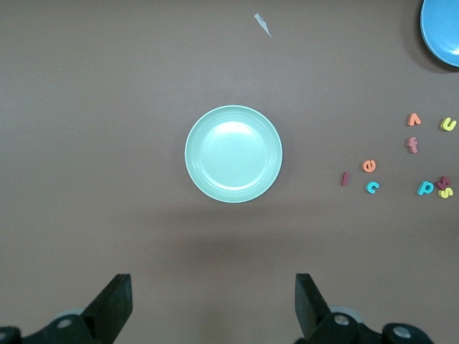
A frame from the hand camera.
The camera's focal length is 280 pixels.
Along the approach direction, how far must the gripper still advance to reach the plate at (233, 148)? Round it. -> Roughly 42 cm.
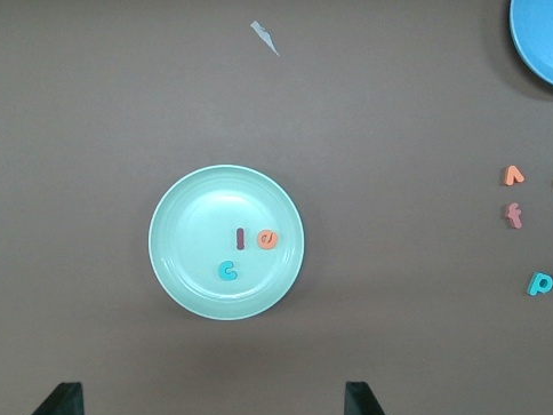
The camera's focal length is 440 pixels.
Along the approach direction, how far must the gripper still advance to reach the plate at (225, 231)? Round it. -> Roughly 42 cm.
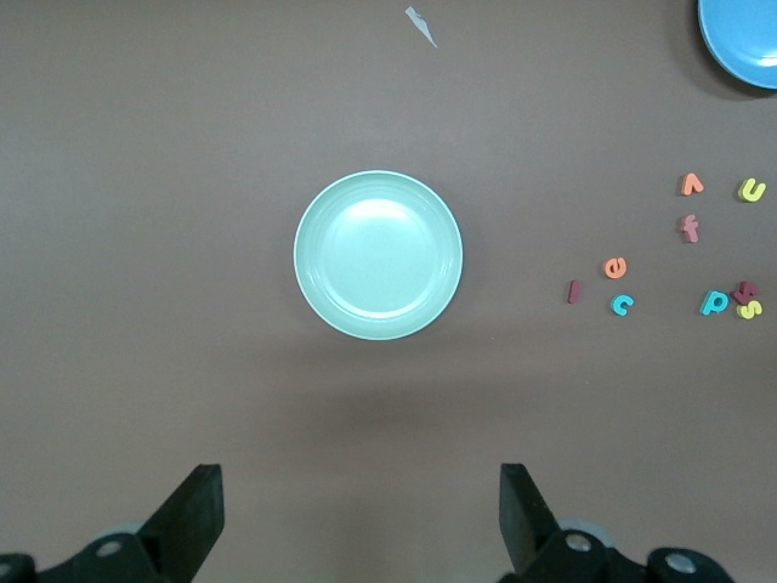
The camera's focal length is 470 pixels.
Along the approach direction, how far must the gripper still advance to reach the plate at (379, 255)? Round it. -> Roughly 41 cm.
